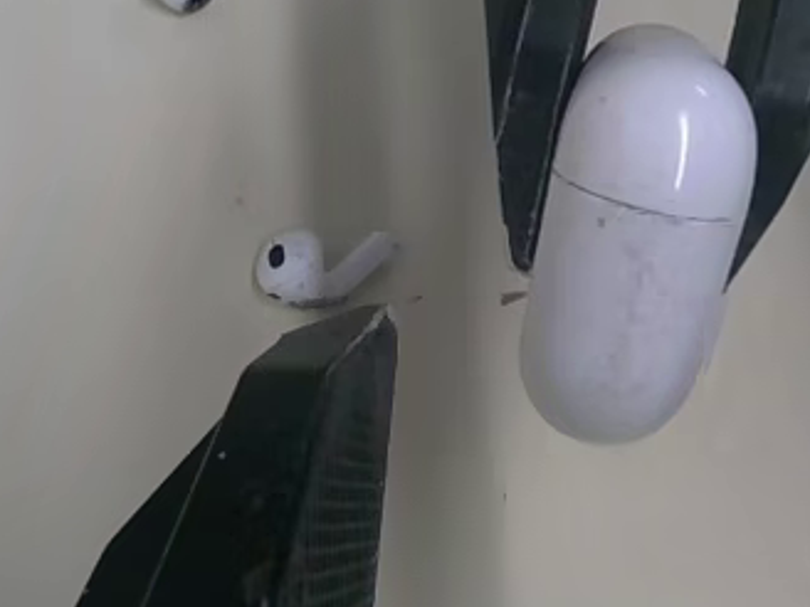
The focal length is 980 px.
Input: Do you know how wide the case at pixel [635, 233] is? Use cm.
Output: 1.9 cm
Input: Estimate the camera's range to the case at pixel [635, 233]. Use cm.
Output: 8.9 cm
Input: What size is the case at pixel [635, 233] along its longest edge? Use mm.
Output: 42 mm
